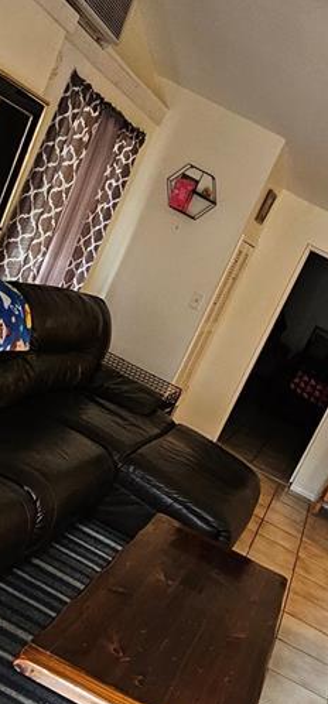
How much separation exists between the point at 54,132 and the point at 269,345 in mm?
5871

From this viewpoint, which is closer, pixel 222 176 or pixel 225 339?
pixel 222 176

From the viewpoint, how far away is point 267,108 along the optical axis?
15.2 ft

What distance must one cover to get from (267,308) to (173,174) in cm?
152

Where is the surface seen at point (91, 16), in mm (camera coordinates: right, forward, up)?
(-307, 3572, 1483)

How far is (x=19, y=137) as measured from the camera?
3545mm

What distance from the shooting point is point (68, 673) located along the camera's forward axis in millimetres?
1889

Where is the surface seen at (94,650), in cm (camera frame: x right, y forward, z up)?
(-19, 200, -81)

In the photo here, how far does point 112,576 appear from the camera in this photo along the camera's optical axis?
244cm

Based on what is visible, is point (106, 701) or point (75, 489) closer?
point (106, 701)

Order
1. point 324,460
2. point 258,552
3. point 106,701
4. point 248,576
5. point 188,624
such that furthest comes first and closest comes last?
1. point 324,460
2. point 258,552
3. point 248,576
4. point 188,624
5. point 106,701

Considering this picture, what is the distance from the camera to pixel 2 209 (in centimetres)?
367

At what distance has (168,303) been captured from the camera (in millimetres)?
5276

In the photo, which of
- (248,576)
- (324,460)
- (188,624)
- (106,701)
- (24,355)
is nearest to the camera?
(106,701)

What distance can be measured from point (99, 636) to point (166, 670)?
21cm

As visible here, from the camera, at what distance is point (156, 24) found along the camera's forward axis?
14.7 feet

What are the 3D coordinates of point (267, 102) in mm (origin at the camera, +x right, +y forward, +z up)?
(627, 4535, 1450)

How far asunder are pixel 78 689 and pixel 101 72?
3.18m

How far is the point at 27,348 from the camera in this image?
3461 mm

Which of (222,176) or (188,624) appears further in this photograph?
(222,176)

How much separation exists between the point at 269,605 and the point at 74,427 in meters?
1.39

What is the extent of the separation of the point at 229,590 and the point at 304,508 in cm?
340

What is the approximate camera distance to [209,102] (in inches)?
201
